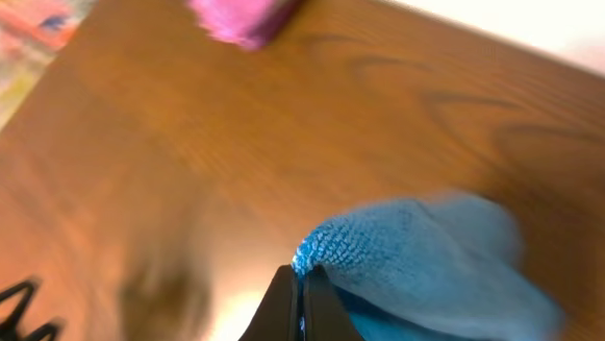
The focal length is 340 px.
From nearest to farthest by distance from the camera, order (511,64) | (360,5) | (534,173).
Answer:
(534,173) < (511,64) < (360,5)

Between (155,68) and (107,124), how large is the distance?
134mm

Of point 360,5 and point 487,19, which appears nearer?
point 487,19

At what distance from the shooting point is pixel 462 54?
41.9 cm

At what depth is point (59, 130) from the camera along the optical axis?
0.641 m

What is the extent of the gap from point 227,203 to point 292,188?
0.098 m

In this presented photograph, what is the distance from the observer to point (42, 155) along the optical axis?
639 mm

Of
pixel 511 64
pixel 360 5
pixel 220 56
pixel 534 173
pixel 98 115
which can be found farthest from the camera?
pixel 98 115

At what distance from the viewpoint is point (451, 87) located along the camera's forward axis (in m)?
0.414

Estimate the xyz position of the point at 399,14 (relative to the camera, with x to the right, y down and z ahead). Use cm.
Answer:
(13.3, -21.6, 46.3)

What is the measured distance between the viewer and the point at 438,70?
0.425 m

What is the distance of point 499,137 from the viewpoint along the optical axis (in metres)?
0.382

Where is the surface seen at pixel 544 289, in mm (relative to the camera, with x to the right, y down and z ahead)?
(236, 116, 333)

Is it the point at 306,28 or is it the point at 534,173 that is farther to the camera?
the point at 306,28

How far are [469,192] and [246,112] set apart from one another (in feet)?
1.044

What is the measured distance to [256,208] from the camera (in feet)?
1.504

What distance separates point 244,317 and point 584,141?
16.98 inches

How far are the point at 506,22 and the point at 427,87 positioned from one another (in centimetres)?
11.8

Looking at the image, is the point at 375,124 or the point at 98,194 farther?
the point at 98,194

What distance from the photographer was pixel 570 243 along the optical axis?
336 mm

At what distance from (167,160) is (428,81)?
0.400 m

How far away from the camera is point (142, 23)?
64.2cm

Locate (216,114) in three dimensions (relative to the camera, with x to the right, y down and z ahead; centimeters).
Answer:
(-13.5, -8.8, 52.3)
